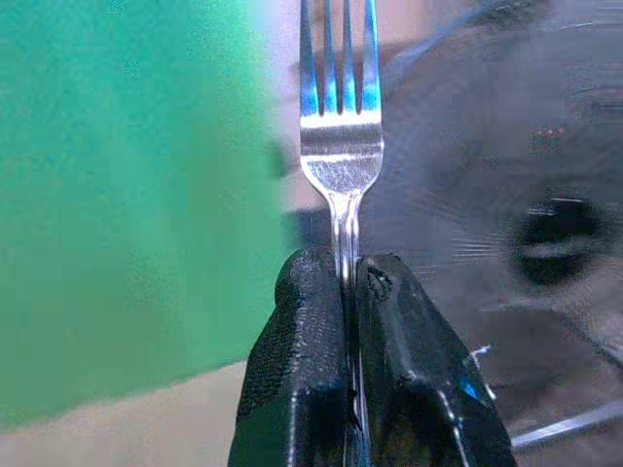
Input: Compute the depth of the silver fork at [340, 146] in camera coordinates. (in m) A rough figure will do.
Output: 0.11 meters
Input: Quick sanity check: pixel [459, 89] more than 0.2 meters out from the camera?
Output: Yes
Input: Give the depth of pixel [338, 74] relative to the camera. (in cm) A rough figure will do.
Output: 12 centimeters
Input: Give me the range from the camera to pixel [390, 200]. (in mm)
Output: 345 millimeters
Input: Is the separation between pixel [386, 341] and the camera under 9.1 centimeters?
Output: Yes
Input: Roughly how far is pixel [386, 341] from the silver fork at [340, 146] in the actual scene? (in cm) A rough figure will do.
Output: 7 centimeters
